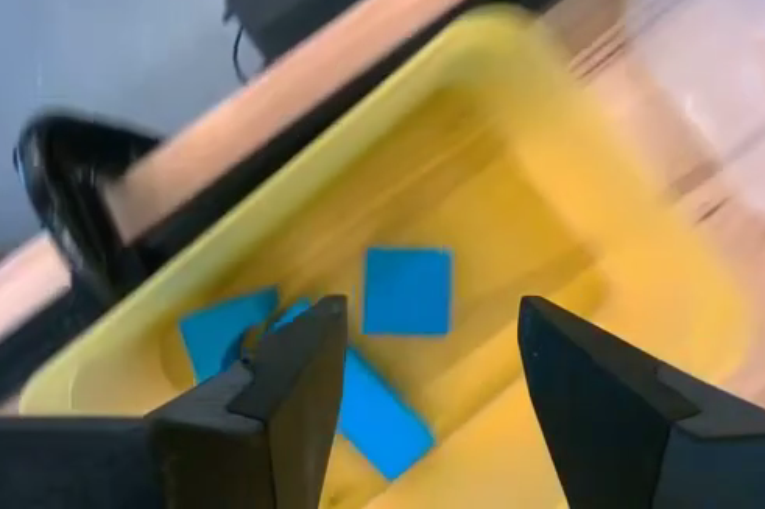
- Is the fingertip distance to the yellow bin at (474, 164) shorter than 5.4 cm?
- nope
